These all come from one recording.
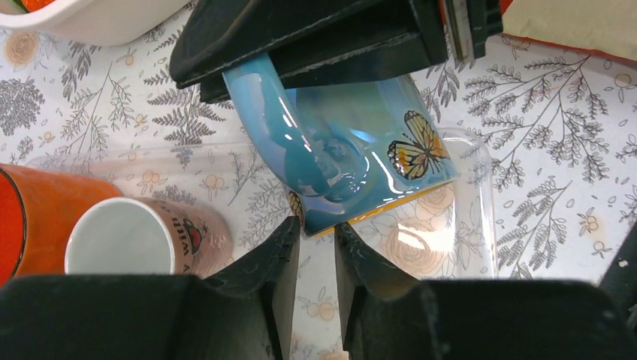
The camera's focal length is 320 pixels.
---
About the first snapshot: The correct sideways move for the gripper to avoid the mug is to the right.
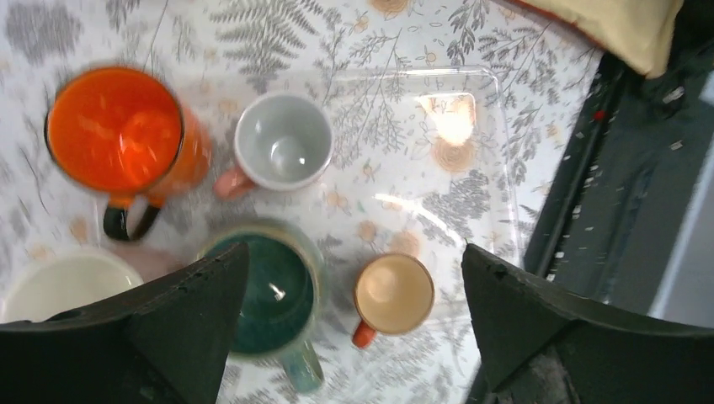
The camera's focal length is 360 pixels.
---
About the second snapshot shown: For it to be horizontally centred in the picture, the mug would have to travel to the right.
